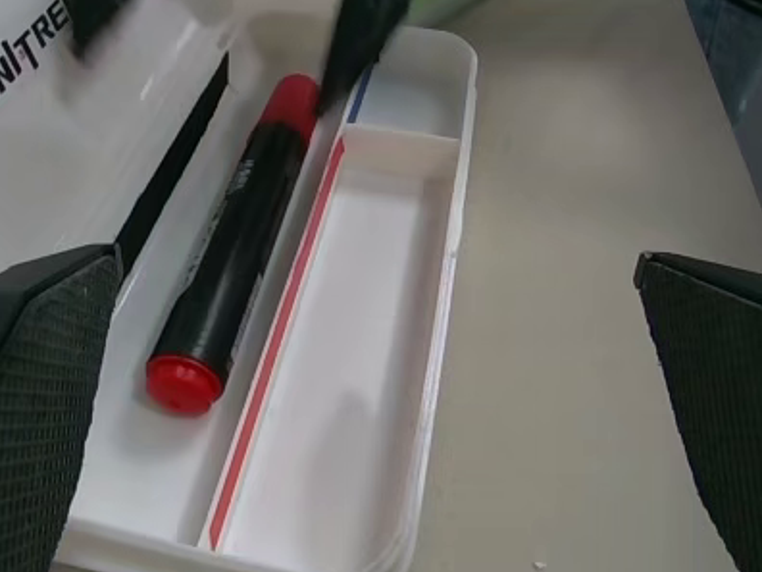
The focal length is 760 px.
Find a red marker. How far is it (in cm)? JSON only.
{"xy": [191, 359], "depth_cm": 17.1}
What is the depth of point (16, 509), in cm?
6.9
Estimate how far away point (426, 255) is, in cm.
21.9
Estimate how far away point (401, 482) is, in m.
0.170
